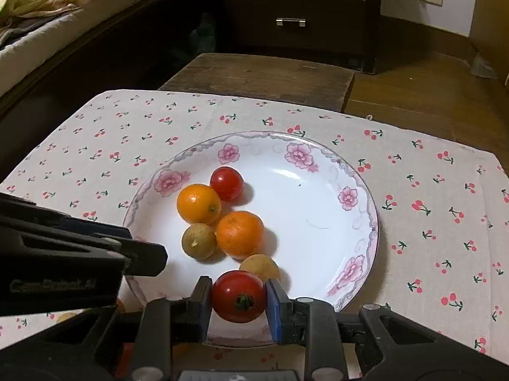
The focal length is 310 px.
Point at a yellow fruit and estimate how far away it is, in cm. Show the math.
Pixel: (262, 266)
Edges: (246, 258), (279, 277)
Apparent size = √((279 - 246)² + (277 - 258)²) = 38 px
Real size ≈ 2.5 cm
Depth = focal length · real size / apparent size = 310 · 2.5 / 38 = 20.4 cm
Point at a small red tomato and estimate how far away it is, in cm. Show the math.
Pixel: (239, 292)
Edges: (238, 270), (238, 322)
Apparent size = 322 - 270 = 52 px
Real size ≈ 2.4 cm
Depth = focal length · real size / apparent size = 310 · 2.4 / 52 = 14.3 cm
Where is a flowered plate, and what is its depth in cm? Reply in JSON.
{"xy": [315, 207], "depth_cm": 23.9}
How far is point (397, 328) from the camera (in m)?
0.076
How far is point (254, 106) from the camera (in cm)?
34.0
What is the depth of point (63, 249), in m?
0.090
